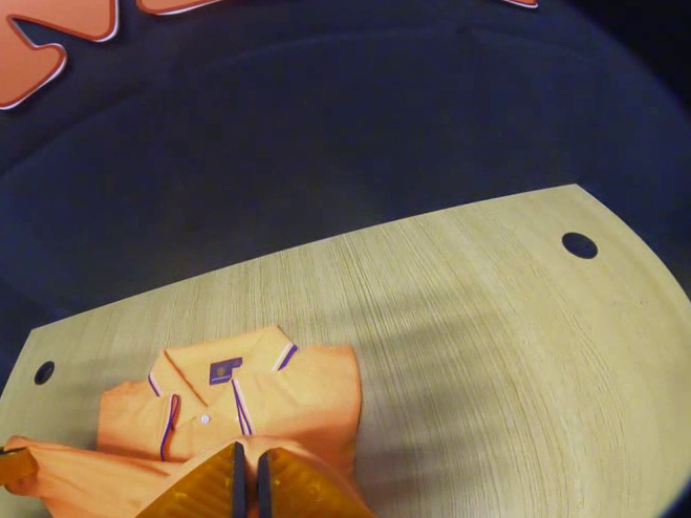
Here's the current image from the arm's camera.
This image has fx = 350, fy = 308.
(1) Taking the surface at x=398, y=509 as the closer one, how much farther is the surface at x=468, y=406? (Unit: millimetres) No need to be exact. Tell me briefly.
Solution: The surface at x=468, y=406 is 64 mm farther back.
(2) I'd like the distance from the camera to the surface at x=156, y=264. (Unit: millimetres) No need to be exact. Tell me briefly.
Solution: I'd estimate 433 mm.
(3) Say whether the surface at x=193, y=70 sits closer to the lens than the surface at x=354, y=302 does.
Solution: yep
